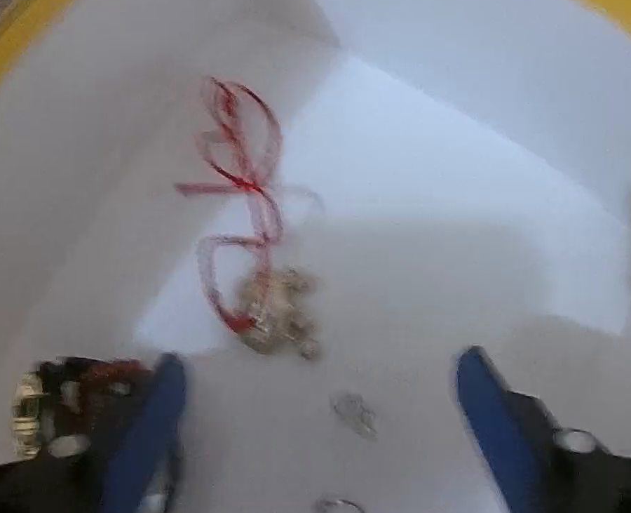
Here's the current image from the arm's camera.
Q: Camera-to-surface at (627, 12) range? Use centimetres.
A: roughly 8.5 cm
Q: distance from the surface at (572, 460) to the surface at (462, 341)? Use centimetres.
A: roughly 9.2 cm
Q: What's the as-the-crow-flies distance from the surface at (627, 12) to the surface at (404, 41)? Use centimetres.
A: roughly 10.1 cm
